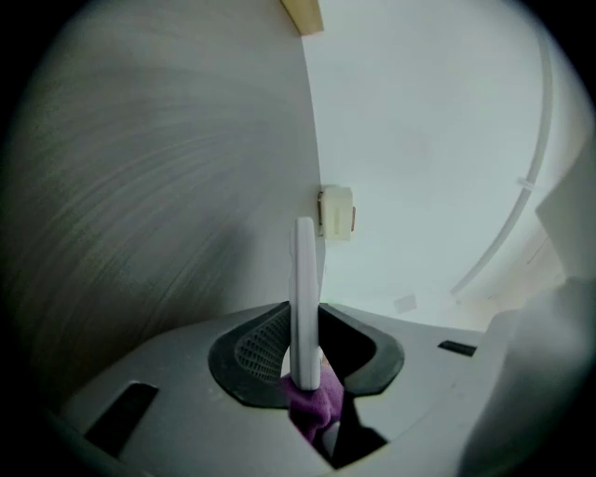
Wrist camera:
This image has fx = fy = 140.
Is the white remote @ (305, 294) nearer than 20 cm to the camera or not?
Yep

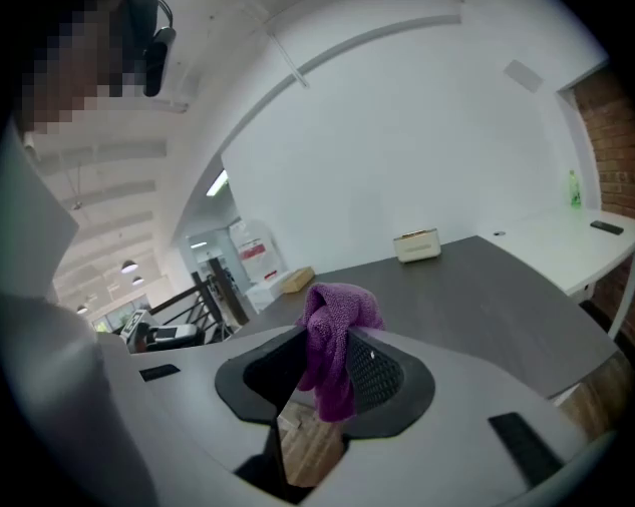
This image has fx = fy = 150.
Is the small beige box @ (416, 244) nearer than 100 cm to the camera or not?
Yep

